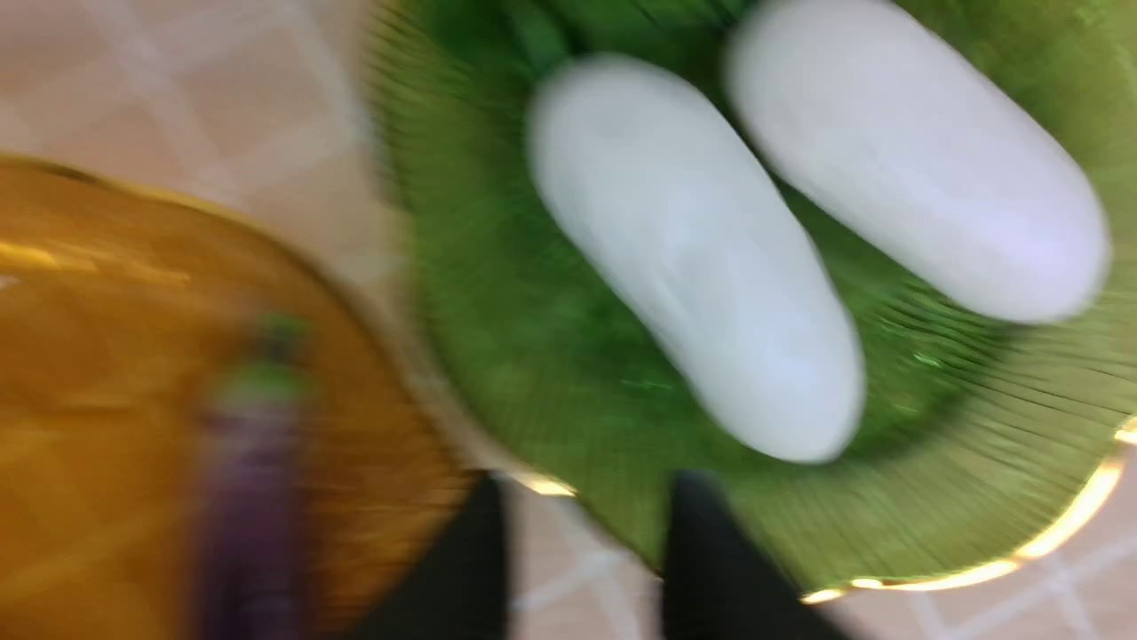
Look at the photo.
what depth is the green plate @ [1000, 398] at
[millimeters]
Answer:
The depth is 252 mm.
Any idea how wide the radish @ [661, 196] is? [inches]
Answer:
2.0 in wide.
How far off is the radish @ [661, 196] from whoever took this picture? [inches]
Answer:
That's 8.4 in.
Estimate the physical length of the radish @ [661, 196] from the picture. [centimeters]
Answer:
Looks like 13.4 cm.
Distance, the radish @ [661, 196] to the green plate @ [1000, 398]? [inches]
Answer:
It's about 5.1 in.
